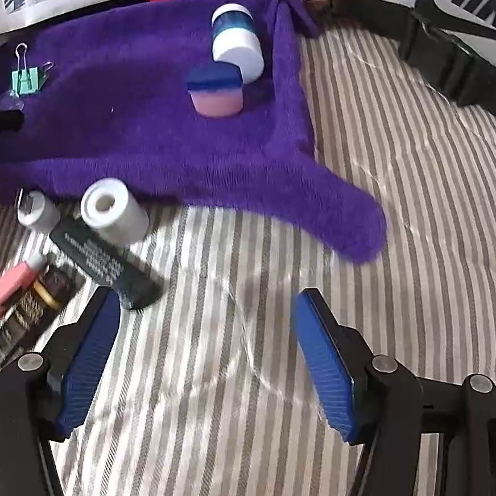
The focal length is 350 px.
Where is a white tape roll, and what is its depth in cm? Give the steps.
Pixel: (110, 209)
Edge pixels: (91, 185), (134, 242)
Size in the image = √((134 − 91)² + (242 − 185)²) = 71 px
Actual size ≈ 4.0 cm
Depth = focal length × actual size / size in the image = 350 × 4.0 / 71 = 19.7 cm
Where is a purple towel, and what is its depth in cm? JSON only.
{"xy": [113, 111], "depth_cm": 26.5}
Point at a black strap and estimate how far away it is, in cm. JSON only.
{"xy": [448, 65], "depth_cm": 19.9}
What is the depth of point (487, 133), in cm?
19.2
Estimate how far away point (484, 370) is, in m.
0.12
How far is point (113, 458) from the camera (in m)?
0.13
